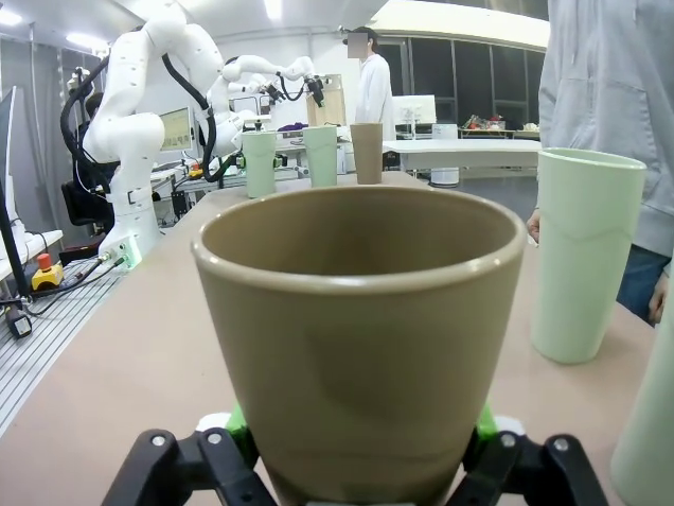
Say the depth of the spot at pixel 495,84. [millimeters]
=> That's 4757 millimeters.
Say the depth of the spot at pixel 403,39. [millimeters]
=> That's 4493 millimeters.
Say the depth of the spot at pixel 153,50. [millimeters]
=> That's 872 millimeters.
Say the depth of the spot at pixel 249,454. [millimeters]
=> That's 98 millimeters.
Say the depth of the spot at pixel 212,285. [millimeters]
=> That's 70 millimeters.
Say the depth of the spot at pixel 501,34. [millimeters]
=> That's 4495 millimeters.
